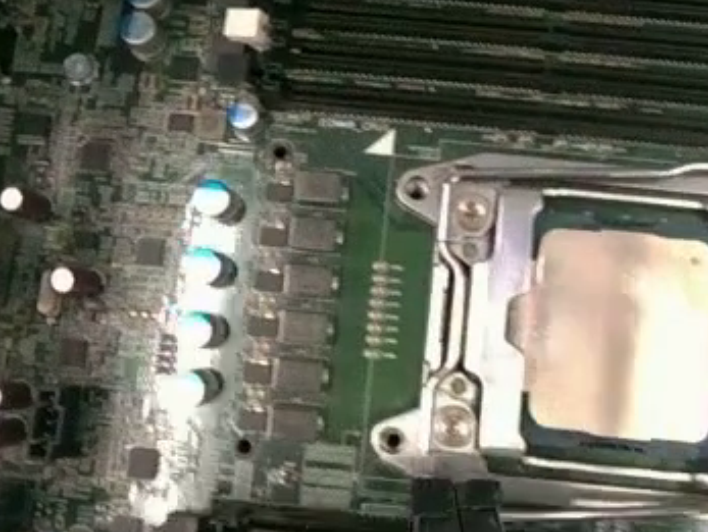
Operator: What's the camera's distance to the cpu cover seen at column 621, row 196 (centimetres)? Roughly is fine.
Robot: I'd estimate 18 cm.
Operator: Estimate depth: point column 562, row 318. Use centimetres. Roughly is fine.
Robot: Somewhere near 17 cm.
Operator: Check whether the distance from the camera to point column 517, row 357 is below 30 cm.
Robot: Yes.
